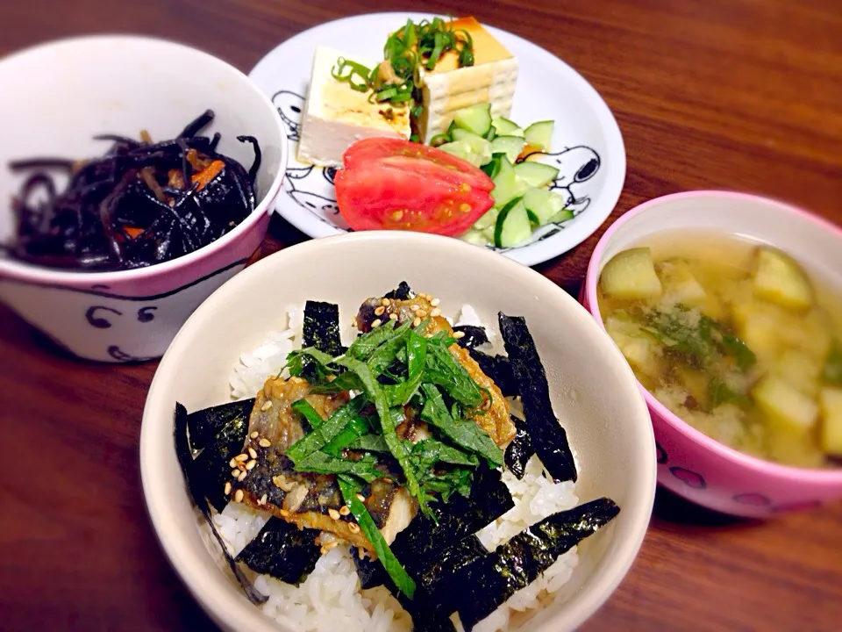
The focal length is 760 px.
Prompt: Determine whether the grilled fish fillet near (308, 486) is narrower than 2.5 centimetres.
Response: no

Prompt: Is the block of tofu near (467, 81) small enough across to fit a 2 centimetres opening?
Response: no

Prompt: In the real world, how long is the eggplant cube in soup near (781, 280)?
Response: I'd say 2.6 centimetres.

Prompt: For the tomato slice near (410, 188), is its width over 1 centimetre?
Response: yes

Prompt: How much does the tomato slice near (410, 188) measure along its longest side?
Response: I'd guess 5.9 centimetres.

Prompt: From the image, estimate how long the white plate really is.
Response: I'd guess 17.1 centimetres.

